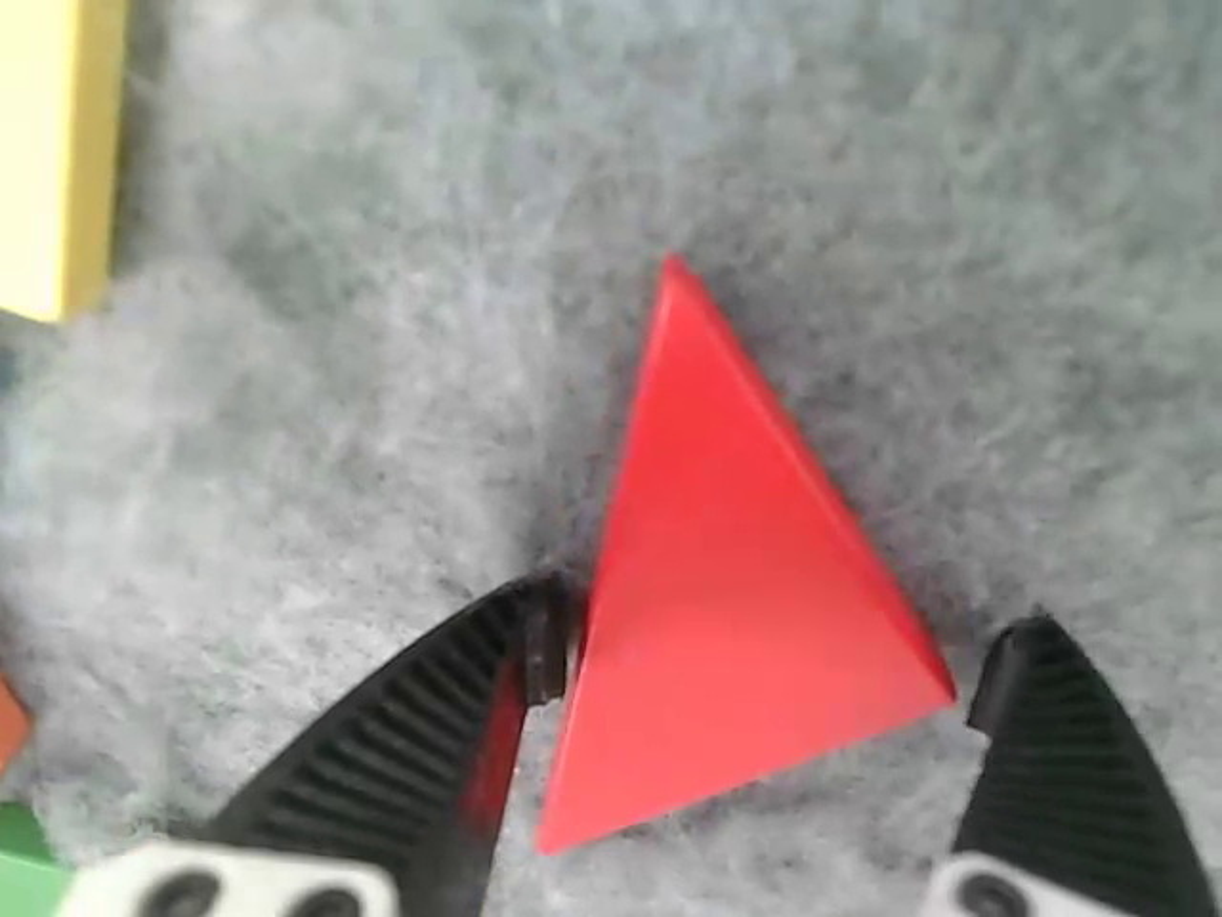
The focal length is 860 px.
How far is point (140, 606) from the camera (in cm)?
11.9
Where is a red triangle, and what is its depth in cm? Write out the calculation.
Pixel: (757, 644)
Opposite edges: (602, 553), (919, 622)
Span in the image = sqrt((919 - 602)^2 + (622 - 553)^2) = 324 px
True span ≈ 4.1 cm
Distance from the camera = focal length * true span / span in the image = 860 * 4.1 / 324 = 10.9 cm
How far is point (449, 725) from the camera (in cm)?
9.2
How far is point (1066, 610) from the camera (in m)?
0.110
